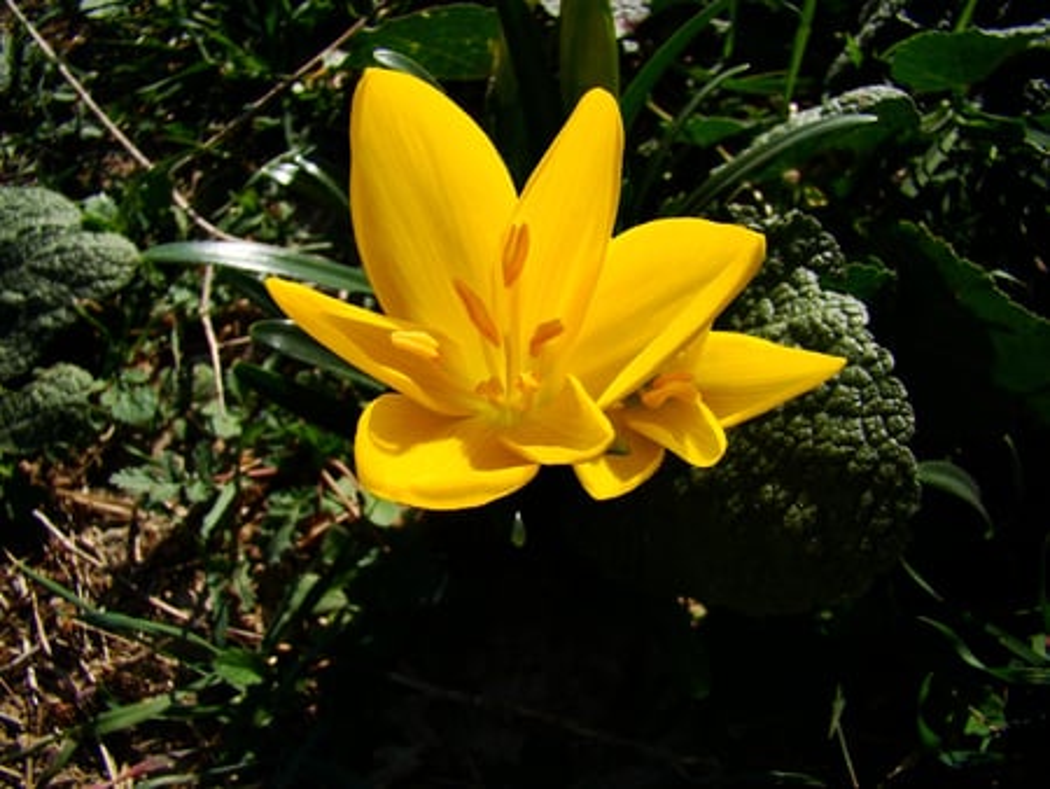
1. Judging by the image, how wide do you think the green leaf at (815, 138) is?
About 0.007 m.
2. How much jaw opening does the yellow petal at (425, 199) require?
About 0.022 m.
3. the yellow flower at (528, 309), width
About 0.059 m.
